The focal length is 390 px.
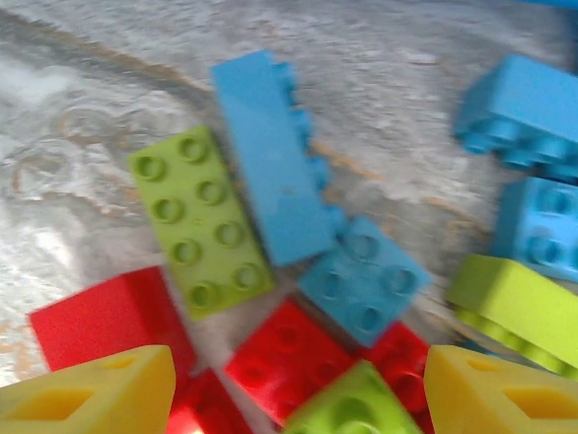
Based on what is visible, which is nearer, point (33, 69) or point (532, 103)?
point (532, 103)

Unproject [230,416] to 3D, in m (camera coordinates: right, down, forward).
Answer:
(-0.020, 0.068, 0.131)

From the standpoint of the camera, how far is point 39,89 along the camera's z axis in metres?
0.149

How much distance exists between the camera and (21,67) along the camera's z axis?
149 millimetres

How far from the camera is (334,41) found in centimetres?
14.8

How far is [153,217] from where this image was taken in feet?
0.438

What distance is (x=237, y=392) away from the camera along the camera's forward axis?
0.467 ft

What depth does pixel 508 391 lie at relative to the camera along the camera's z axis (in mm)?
66

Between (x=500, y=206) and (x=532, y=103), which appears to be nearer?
(x=532, y=103)

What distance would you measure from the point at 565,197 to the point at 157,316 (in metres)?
0.139

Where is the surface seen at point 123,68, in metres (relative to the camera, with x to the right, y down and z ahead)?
(-0.063, -0.057, 0.149)

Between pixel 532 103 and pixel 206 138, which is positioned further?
pixel 206 138

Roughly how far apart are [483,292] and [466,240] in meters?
0.030

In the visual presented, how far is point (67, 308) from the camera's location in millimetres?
115

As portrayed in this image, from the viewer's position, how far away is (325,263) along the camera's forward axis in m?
0.126

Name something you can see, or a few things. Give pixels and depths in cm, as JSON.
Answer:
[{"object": "red brick", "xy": [289, 364], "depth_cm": 12.2}, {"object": "lime green brick", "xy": [353, 426], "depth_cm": 10.7}]

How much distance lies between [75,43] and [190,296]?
107 mm

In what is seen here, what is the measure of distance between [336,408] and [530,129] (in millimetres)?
101
